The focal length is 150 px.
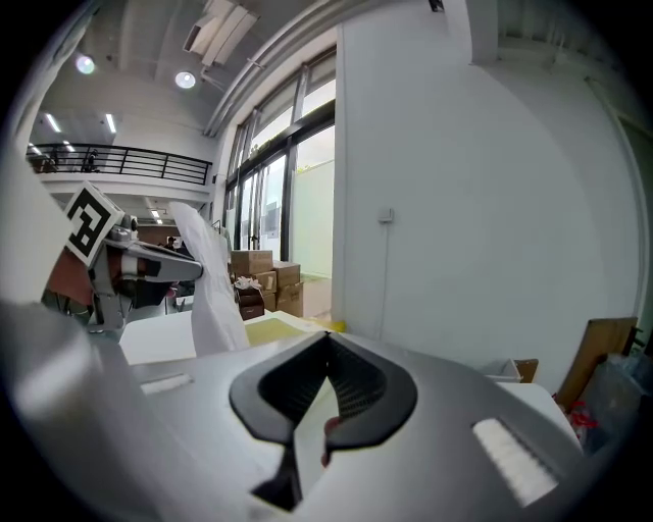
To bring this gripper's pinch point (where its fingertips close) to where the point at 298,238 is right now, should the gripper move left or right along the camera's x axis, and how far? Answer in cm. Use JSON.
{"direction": "left", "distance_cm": 34.7}

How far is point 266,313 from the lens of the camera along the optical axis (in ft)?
2.032

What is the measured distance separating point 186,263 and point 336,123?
55.42 inches

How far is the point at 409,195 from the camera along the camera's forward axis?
2.481 feet

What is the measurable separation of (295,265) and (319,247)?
1.104ft

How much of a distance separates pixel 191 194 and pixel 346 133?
4.925 metres

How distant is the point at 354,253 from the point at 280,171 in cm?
178.8

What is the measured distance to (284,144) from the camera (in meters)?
1.848

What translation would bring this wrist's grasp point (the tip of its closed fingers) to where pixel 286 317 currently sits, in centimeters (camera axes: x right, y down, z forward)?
(-13.4, 14.6, 38.2)

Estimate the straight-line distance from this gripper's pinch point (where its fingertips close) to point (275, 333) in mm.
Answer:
417

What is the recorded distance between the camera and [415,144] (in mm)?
700

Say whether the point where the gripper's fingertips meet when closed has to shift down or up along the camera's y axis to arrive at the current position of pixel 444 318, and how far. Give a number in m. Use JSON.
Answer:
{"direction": "down", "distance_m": 0.260}

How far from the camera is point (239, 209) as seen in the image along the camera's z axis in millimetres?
2732

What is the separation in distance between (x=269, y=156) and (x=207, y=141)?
3914 millimetres

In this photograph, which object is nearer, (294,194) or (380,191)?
(380,191)

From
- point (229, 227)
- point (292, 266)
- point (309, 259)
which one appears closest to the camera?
point (292, 266)

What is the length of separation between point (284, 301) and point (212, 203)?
360.3cm

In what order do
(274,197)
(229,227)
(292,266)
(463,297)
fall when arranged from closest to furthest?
(463,297)
(292,266)
(274,197)
(229,227)

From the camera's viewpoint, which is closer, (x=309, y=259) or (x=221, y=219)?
(x=309, y=259)

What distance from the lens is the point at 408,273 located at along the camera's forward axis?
776 millimetres

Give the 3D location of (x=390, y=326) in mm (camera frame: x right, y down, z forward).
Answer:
(368, 408, 837)

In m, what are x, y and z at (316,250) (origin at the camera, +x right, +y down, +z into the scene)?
(-0.122, -0.084, 1.619)

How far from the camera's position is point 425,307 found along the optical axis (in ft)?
2.357

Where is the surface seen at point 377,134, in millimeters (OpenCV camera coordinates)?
(323, -825, 834)

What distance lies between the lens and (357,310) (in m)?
0.970

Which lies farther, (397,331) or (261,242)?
(261,242)

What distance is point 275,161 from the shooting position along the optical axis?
6.689 ft
